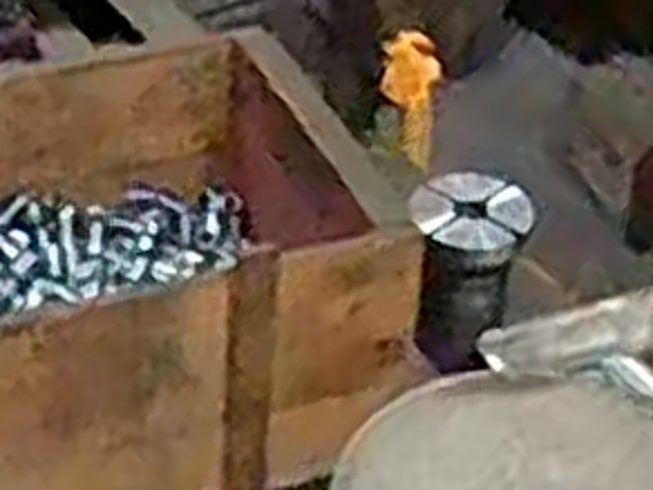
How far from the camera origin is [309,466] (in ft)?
2.78

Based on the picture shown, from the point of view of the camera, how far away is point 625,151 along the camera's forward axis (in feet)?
7.99

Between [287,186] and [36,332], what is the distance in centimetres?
28.9

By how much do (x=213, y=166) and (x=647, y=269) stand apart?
165.3 centimetres

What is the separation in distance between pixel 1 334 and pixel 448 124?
5.733ft

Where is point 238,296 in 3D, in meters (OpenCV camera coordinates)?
(-0.043, 0.025, 0.763)

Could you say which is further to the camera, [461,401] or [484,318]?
[484,318]

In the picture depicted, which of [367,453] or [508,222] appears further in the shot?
[508,222]

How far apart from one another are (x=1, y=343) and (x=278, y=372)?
147 millimetres

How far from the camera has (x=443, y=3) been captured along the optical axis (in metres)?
2.77

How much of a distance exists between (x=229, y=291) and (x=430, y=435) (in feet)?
0.44

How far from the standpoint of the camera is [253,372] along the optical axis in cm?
78.4

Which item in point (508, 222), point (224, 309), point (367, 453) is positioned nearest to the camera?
point (367, 453)

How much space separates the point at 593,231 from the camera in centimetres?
249.0

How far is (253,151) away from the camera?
3.184 feet

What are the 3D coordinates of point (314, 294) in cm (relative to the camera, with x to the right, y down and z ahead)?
(-0.6, 2.4, 77.0)

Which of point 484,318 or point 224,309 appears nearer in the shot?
point 224,309

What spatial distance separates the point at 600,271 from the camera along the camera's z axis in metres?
2.49

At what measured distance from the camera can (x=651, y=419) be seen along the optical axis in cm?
70.9

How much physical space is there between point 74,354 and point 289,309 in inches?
4.28

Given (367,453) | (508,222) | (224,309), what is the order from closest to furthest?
(367,453) < (224,309) < (508,222)

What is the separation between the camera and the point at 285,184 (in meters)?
0.98

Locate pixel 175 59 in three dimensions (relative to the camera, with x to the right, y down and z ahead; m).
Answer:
(-0.092, -0.113, 0.952)
